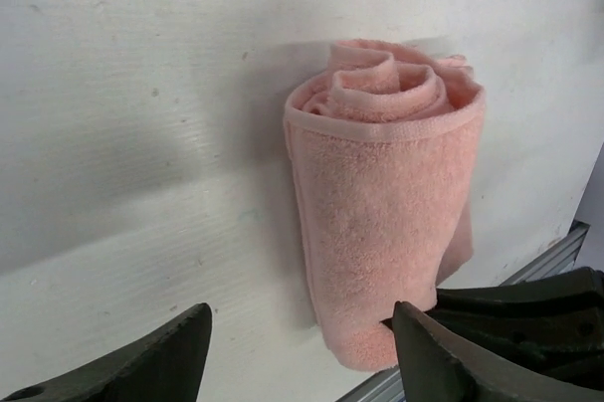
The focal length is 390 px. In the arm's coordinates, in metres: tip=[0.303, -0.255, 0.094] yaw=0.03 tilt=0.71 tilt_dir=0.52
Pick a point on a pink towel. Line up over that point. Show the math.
Pink towel: at (383, 128)
Where the gripper would land: (213, 225)
Offset right in the picture ~ 0.048 m
Offset up in the picture ~ 0.058 m
Picture right, in the arm's axes = (cos(yaw), sin(yaw)) = (cos(0.03), sin(0.03)) = (1.000, 0.030)
Picture up, in the arm's axes = (-sin(yaw), cos(yaw)) = (-0.030, 1.000)
Move = offset right * picture right + offset up * picture up = 0.048 * (1.000, 0.030) + 0.058 * (-0.030, 1.000) = (0.046, 0.059) m
Goal = tip + move = (0.303, -0.255) + (0.046, 0.059) = (0.349, -0.196) m
Length of the move = sqrt(0.046**2 + 0.059**2) = 0.075 m
Already lined up (within 0.02 m)? 0.075 >= 0.02, so no
